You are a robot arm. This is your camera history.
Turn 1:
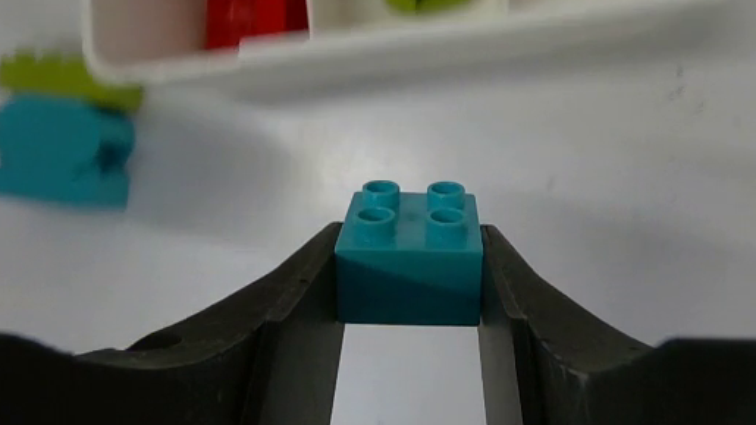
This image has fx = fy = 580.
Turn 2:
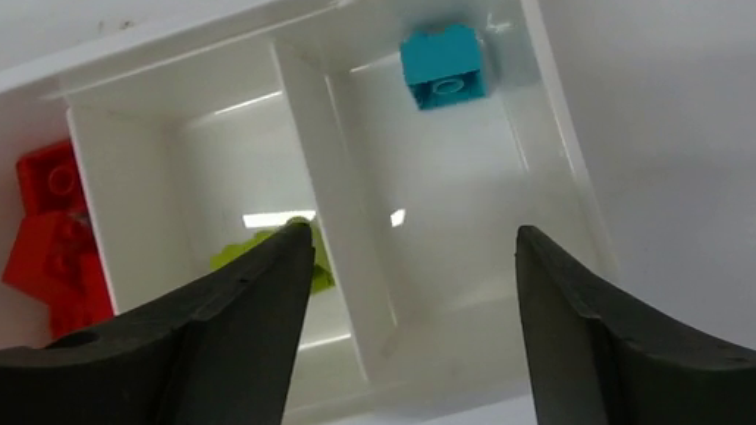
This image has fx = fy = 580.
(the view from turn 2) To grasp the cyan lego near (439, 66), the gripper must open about 1.3 inches.
